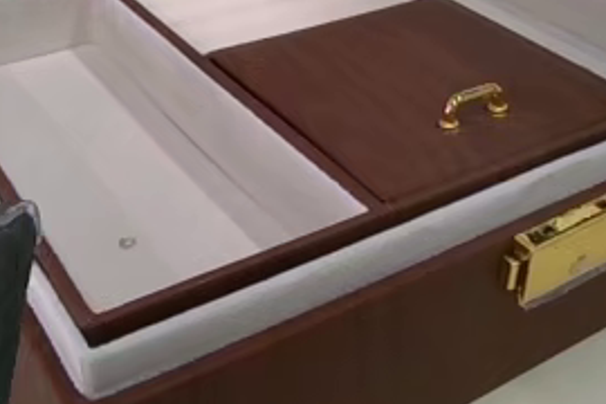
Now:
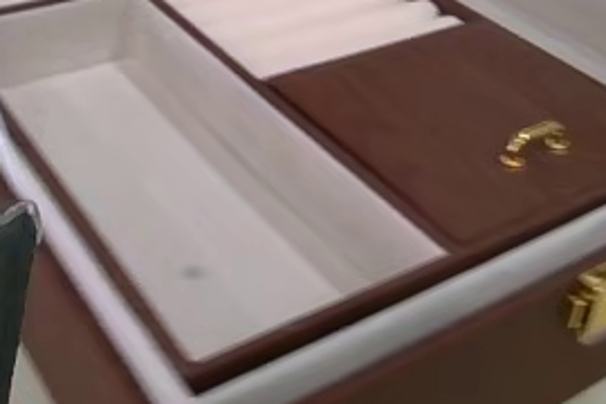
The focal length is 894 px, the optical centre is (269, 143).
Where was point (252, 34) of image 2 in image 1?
[202, 14]
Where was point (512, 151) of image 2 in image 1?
[448, 113]
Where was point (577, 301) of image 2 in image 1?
[513, 262]
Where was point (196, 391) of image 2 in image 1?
[95, 343]
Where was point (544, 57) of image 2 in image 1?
[495, 28]
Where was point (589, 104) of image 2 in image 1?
[536, 70]
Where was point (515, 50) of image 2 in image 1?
[466, 23]
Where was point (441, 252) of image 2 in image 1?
[365, 210]
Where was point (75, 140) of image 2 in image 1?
[24, 122]
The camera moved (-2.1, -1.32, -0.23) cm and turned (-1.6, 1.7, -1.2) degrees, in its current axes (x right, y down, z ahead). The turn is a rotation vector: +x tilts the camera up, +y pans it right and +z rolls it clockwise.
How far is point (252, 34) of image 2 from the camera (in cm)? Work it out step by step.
Same point in image 1: (202, 14)
Lens distortion: small
Corrected for the turn = (202, 14) rotated by (1.6, -1.7, 1.2) degrees = (178, -14)
Shift in x = 178 - 252 = -74 px
Pixels from centre = 178 - 269 = -91 px
Depth = (focal length * move right - pixels from centre * move ahead) / shift = (894 * (-2.1) - (-91) * (-0.23)) / (-74) = (-1877.4 - 20.93) / (-74) = -1898.33 / (-74) = 25.7 cm
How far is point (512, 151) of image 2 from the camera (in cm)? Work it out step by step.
Same point in image 1: (448, 113)
Lens distortion: small
Corrected for the turn = (448, 113) rotated by (1.6, -1.7, 1.2) degrees = (422, 92)
Shift in x = 422 - 512 = -90 px
Pixels from centre = 422 - 269 = 153 px
Depth = (focal length * move right - pixels from centre * move ahead) / shift = (894 * (-2.1) - 153 * (-0.23)) / (-90) = (-1877.4 - (-35.19)) / (-90) = -1842.21 / (-90) = 20.5 cm
